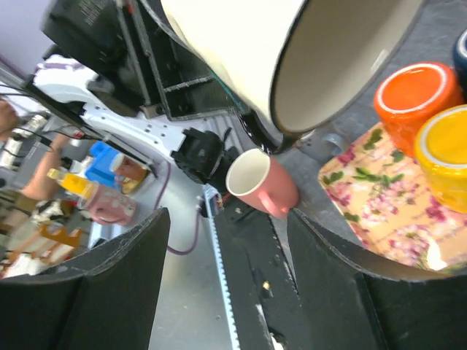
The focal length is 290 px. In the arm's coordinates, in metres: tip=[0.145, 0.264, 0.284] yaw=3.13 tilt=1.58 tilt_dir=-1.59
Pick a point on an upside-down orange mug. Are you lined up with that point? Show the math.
Upside-down orange mug: at (412, 95)
Where the gripper would land if lowered vertically: (386, 320)
Offset right in the image: about 0.127 m
Offset up in the image: about 0.194 m
Image right, in the arm's axes = (cos(yaw), sin(yaw)) = (cos(3.13), sin(3.13)) = (-1.000, 0.012)
Image up, in the arm's axes = (-sin(yaw), cos(yaw)) = (-0.012, -1.000)
Move = offset right * image right + offset up * image up = 0.127 * (-1.000, 0.012) + 0.194 * (-0.012, -1.000) = (-0.129, -0.192) m
Goal = tip + move = (0.145, 0.264) + (-0.129, -0.192) = (0.016, 0.072) m
Distance to move = sqrt((-0.129)^2 + (-0.192)^2) = 0.231 m
Lined up (within 0.02 m)? 0.231 >= 0.02, so no
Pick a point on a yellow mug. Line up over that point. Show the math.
Yellow mug: at (445, 153)
Where the gripper would land if lowered vertically: (386, 320)
Offset right in the image: about 0.120 m
Offset up in the image: about 0.107 m
Image right, in the arm's axes = (cos(yaw), sin(yaw)) = (cos(3.13), sin(3.13)) = (-1.000, 0.012)
Image up, in the arm's axes = (-sin(yaw), cos(yaw)) = (-0.012, -1.000)
Move = offset right * image right + offset up * image up = 0.120 * (-1.000, 0.012) + 0.107 * (-0.012, -1.000) = (-0.121, -0.106) m
Goal = tip + move = (0.145, 0.264) + (-0.121, -0.106) = (0.024, 0.158) m
Distance to move = sqrt((-0.121)^2 + (-0.106)^2) = 0.161 m
Lined up before moving (within 0.02 m)? 0.161 >= 0.02, so no
